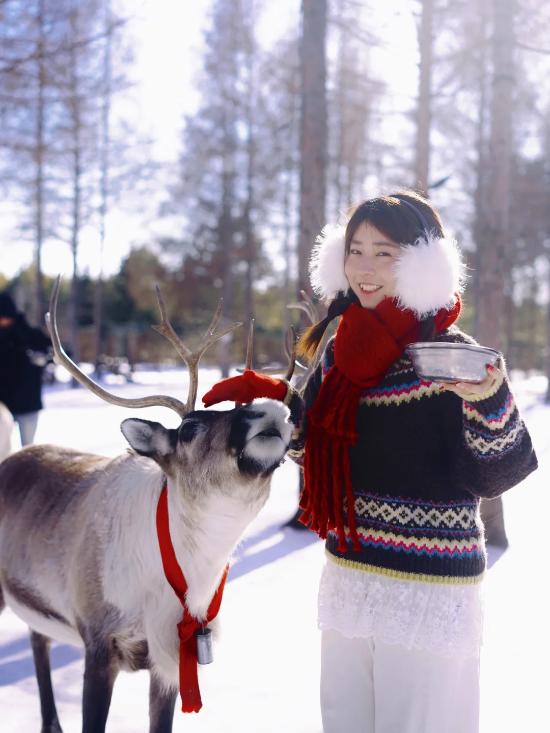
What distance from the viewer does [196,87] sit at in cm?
1605

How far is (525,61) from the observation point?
1216 cm

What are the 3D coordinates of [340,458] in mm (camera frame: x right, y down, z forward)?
(177, 248, 1737)

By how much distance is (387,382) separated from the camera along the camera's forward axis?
1.73 metres

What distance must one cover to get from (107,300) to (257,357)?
11.7m

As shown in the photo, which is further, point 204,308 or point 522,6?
point 204,308

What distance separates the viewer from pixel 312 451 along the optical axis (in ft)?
6.02

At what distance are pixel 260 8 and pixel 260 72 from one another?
1.40 metres

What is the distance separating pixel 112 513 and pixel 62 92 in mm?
10114

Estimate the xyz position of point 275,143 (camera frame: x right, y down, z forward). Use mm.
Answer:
(6, -5414, 15711)

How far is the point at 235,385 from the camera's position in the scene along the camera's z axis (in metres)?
1.84

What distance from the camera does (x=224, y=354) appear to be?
16.6 m

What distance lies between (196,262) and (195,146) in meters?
9.34

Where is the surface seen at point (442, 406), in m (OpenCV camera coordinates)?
(0.43, 0.10, 1.64)

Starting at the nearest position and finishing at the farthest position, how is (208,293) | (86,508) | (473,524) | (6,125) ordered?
1. (473,524)
2. (86,508)
3. (6,125)
4. (208,293)

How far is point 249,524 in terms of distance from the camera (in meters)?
1.95

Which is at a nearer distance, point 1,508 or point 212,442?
point 212,442

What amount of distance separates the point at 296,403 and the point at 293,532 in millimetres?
3345

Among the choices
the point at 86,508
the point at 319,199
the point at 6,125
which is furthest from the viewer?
the point at 6,125

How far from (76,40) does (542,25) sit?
4.80 meters

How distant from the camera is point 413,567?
1.62 m

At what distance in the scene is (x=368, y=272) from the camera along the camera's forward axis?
5.88 feet

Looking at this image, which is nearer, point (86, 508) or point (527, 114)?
point (86, 508)
